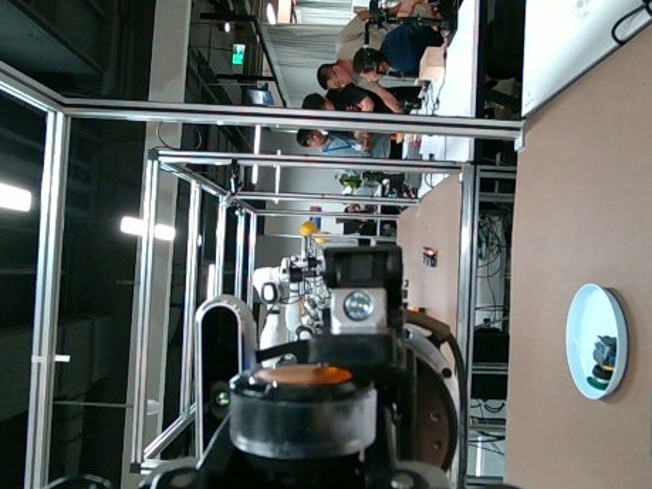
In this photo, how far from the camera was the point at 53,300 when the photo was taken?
56.42 inches

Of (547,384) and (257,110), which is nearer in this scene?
(547,384)

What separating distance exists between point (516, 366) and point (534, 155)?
50.0 cm

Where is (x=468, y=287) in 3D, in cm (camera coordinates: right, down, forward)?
(51.8, 15.8, 198.5)

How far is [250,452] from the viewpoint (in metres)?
0.126

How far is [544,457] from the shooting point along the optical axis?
108.6cm

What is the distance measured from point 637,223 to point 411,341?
67.6 cm

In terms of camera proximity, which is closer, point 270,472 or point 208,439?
point 270,472

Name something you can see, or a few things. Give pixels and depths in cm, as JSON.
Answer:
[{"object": "switch", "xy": [303, 437], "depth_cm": 12.3}]

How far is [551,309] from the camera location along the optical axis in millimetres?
1092

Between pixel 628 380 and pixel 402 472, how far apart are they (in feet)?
2.640

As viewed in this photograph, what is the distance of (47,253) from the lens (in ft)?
4.652

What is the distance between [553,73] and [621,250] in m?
0.497

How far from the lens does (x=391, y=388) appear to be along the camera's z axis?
0.615ft

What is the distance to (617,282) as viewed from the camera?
32.77 inches

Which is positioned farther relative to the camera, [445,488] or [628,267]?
[628,267]

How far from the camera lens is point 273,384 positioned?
132mm

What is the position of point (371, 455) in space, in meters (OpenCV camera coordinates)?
(0.011, 0.050, 0.129)
